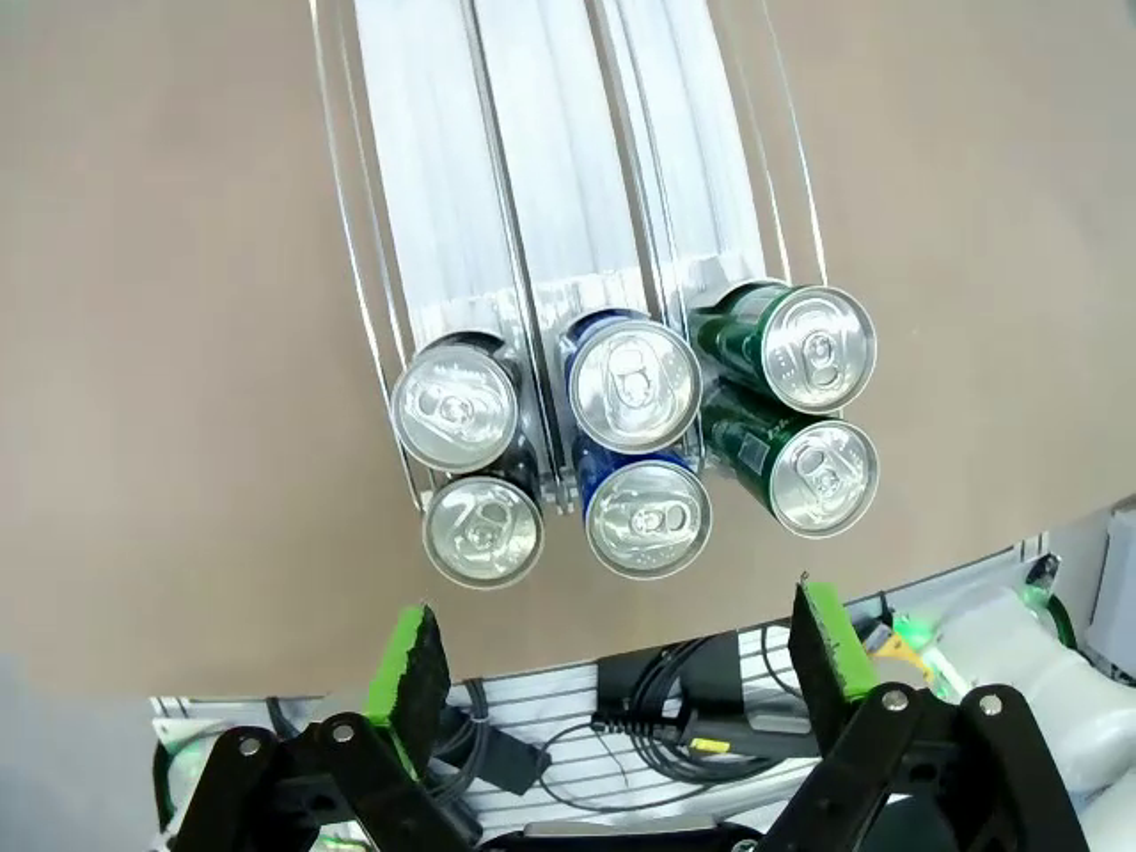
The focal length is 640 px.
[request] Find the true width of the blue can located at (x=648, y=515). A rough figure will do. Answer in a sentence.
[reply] I'd say 5 cm.
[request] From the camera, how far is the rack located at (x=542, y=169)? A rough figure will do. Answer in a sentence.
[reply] The depth is 35 cm.
